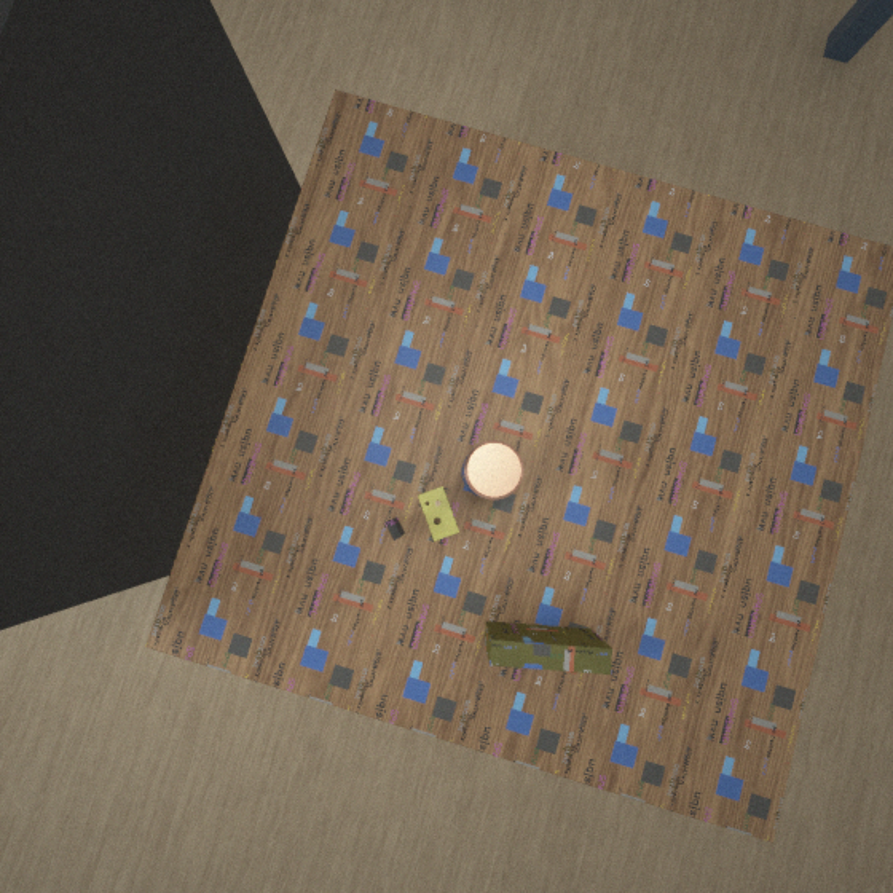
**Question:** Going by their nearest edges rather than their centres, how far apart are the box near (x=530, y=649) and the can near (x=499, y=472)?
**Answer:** 17.4 centimeters

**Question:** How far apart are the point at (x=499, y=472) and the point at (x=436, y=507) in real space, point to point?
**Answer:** 12.7 centimeters

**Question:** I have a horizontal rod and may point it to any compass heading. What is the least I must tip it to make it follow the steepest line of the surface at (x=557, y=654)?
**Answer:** 1°

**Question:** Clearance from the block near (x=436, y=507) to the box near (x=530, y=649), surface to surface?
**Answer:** 13.2 centimeters

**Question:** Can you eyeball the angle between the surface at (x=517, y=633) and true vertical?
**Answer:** 0°

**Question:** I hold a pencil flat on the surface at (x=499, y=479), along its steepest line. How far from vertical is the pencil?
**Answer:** 90°

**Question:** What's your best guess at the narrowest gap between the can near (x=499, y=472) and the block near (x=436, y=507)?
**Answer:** 3.0 centimeters

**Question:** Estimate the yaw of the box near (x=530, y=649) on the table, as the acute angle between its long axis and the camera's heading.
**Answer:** 87°

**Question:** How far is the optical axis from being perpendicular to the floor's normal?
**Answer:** 85°

